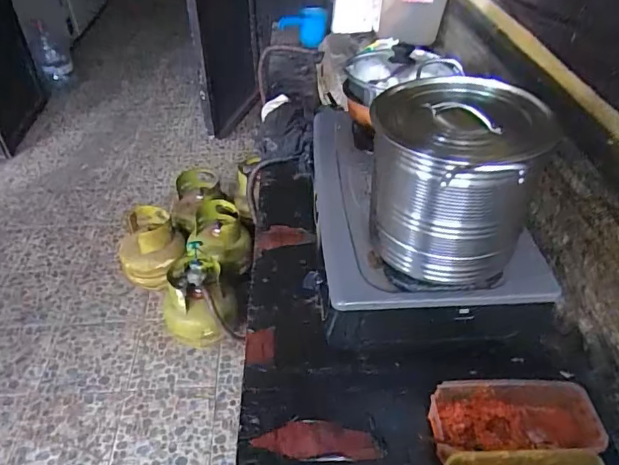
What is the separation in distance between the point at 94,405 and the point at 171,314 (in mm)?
373

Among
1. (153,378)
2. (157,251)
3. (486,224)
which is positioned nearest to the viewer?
(486,224)

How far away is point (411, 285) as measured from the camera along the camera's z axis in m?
0.878

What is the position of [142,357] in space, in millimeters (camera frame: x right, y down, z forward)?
(-587, 440, 1762)

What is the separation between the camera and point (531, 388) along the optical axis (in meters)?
0.850

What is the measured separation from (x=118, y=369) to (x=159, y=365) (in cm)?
14.2

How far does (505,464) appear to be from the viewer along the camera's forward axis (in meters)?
0.758

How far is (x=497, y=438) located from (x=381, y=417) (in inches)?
8.50

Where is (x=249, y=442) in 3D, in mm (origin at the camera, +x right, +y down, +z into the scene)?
(-100, 351, 837)

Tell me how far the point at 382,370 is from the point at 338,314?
0.458ft

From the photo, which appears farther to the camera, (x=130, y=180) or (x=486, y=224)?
(x=130, y=180)

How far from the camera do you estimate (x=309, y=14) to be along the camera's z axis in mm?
2140

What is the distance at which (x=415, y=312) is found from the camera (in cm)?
92.5

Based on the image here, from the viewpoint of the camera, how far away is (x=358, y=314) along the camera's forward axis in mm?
935

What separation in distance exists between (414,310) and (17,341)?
1.580 metres

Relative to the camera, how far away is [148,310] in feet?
6.332

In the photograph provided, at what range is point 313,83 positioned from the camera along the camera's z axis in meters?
1.916

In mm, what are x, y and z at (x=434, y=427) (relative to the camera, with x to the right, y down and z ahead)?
(208, 325, 836)

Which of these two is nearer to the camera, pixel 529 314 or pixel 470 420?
pixel 470 420

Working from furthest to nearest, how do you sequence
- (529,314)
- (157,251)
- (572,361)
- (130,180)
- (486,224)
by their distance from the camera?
(130,180)
(157,251)
(572,361)
(529,314)
(486,224)

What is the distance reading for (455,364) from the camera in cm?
94.1

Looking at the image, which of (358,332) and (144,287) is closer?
(358,332)

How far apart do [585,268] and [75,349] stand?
1.637m
